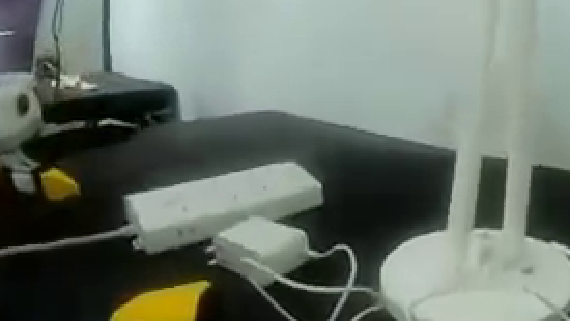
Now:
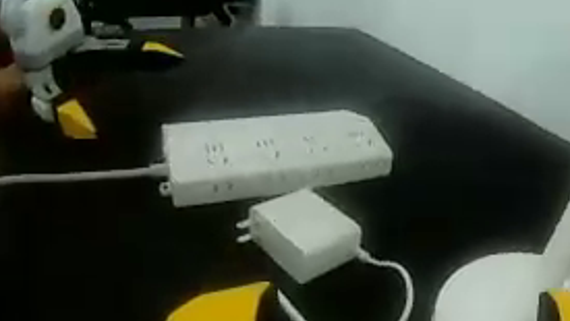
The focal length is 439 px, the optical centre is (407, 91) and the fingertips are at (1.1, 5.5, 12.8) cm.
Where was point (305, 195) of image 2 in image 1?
[256, 219]
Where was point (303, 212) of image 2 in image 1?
[256, 230]
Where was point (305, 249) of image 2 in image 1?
[261, 254]
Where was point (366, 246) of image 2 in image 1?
[313, 247]
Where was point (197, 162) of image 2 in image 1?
[161, 215]
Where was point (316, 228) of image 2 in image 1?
[267, 238]
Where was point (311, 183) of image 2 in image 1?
[261, 215]
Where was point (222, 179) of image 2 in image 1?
[185, 224]
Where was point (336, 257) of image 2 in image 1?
[289, 259]
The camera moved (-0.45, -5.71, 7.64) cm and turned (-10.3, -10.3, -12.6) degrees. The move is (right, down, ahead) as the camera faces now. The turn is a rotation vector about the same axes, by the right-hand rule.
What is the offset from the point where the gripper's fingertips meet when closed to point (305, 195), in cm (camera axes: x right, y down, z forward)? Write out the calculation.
Same point in image 1: (256, 219)
Lens distortion: large, but it mostly cancels out here
Without the rotation = (256, 219) rotated by (10.3, 10.3, 12.6) degrees = (329, 109)
Disparity in y = 109 - 195 = -86 px
Pixels from centre = 109 - 91 = 18 px
Depth = (focal length * move down - pixels from centre * move ahead) / disparity = (439 * (-5.71) - 18 * 7.64) / (-86) = (-2506.69 - 137.52) / (-86) = -2644.21 / (-86) = 30.7 cm
Right of the camera: about -7.4 cm
Down from the camera: about 7.6 cm
Offset = (right, down, depth) - fingertips = (-7.4, 7.6, 30.7) - (1.1, 5.5, 12.8) = (-8.5, 2.1, 17.9) cm
Would the fingertips close on that exact spot? no
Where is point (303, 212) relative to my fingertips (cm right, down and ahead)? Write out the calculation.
Same point in image 1: (256, 230)
Lens distortion: large, but it mostly cancels out here
Without the rotation = (256, 230) rotated by (10.3, 10.3, 12.6) degrees = (327, 118)
Disparity in y = 118 - 212 = -94 px
Pixels from centre = 118 - 91 = 27 px
Depth = (focal length * move down - pixels from centre * move ahead) / disparity = (439 * (-5.71) - 27 * 7.64) / (-94) = (-2506.69 - 206.28) / (-94) = -2712.97 / (-94) = 28.9 cm
Right of the camera: about -7.1 cm
Down from the camera: about 8.3 cm
Offset = (right, down, depth) - fingertips = (-7.1, 8.3, 28.9) - (1.1, 5.5, 12.8) = (-8.2, 2.8, 16.1) cm
Would the fingertips close on that exact spot? no
